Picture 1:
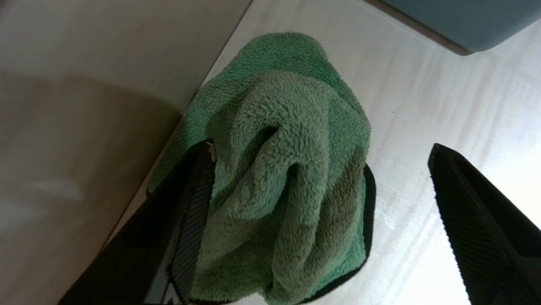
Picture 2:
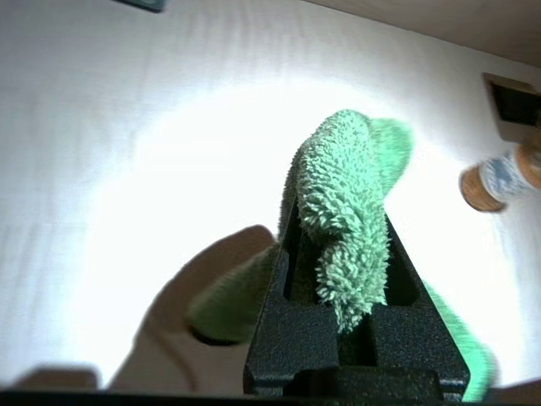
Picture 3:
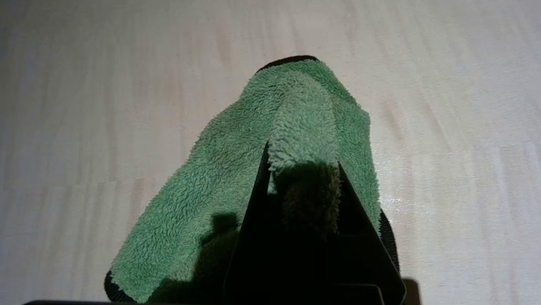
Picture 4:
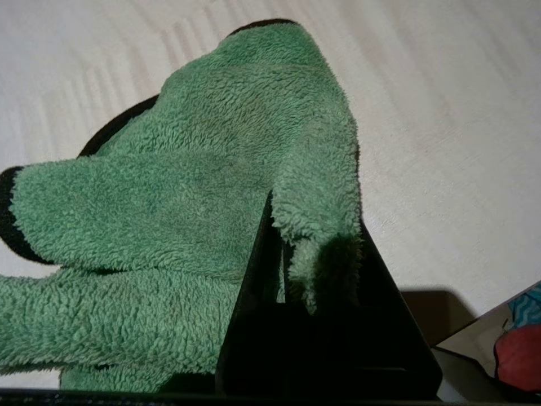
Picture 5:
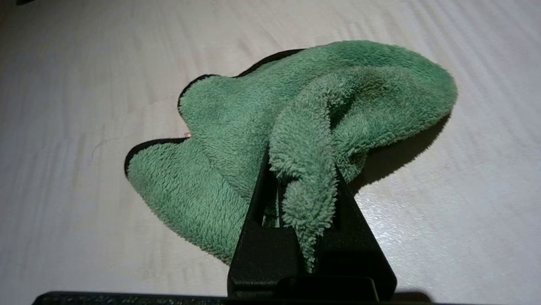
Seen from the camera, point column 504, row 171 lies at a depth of 14.2 centimeters.
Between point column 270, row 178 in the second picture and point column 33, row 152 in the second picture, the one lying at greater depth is point column 270, row 178 in the second picture.
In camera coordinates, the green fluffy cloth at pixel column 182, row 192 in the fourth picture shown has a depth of 13.5 centimeters.
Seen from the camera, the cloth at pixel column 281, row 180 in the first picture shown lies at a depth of 12.9 centimeters.
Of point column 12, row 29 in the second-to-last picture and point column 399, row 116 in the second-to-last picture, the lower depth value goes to point column 399, row 116 in the second-to-last picture.
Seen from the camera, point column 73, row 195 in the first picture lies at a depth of 14.9 centimeters.
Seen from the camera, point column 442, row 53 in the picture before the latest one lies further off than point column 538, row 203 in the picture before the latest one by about 2.5 centimeters.
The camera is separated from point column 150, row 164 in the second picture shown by 37.2 centimeters.
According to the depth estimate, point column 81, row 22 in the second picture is 40.0 centimeters from the camera.
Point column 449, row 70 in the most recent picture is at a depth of 17.4 centimeters.
